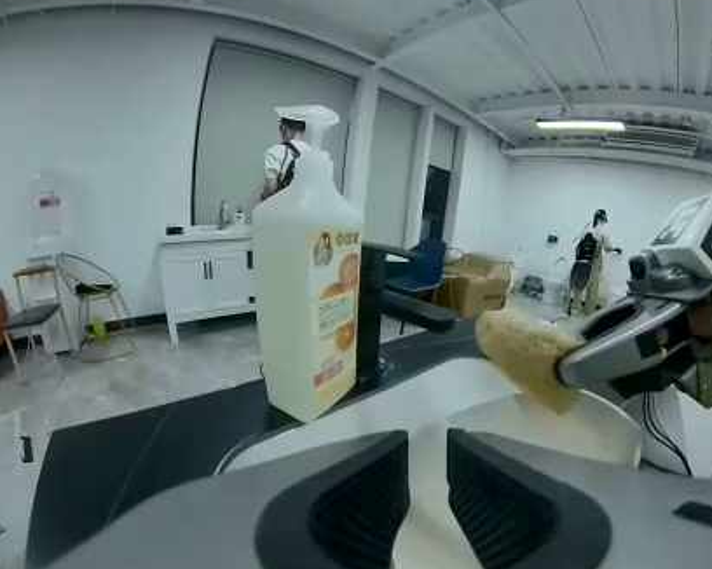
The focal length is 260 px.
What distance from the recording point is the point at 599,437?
7.12 inches

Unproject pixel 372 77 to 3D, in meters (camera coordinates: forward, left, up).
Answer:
(2.672, -0.076, 2.397)

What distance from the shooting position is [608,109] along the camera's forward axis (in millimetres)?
1898

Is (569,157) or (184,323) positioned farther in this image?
(569,157)

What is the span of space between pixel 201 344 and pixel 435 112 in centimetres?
379.2

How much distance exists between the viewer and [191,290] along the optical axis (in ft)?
6.575

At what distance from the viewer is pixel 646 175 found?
7.126 feet

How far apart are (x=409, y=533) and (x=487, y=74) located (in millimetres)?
3773

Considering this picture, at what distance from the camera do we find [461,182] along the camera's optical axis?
3.718m

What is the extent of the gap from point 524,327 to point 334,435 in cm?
25.1

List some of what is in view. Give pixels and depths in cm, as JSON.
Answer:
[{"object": "pan", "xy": [599, 430], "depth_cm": 18.4}, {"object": "scrubber", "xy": [524, 355], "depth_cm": 16.9}]

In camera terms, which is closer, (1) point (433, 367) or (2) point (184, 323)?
(1) point (433, 367)

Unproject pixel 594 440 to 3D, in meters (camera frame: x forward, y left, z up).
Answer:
(0.186, -0.258, -0.177)

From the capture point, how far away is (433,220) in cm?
387.7

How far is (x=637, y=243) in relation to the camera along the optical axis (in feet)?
7.664

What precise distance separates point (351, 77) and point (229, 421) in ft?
11.547

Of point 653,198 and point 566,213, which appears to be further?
point 566,213

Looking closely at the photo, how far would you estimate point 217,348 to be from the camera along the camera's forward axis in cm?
191.3
